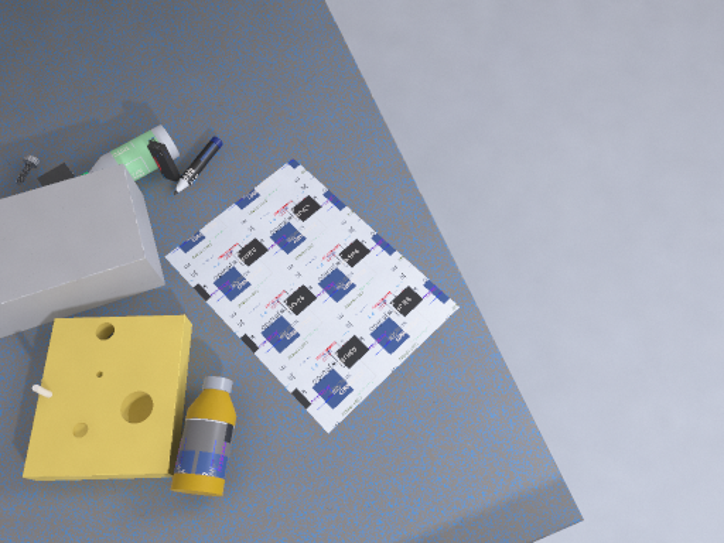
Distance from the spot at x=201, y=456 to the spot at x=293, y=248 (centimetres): 27.1
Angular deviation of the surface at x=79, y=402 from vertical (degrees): 90
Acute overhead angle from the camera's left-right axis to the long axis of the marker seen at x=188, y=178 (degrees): 61
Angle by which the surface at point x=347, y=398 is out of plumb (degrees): 90
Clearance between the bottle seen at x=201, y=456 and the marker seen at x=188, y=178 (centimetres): 25.5
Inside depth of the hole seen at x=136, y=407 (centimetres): 2.3
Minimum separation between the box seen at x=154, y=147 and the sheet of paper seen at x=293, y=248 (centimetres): 7.7
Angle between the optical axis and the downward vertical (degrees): 25
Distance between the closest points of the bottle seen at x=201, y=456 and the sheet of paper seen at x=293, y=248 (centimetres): 4.4
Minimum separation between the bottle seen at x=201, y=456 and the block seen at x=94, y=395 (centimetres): 0.5
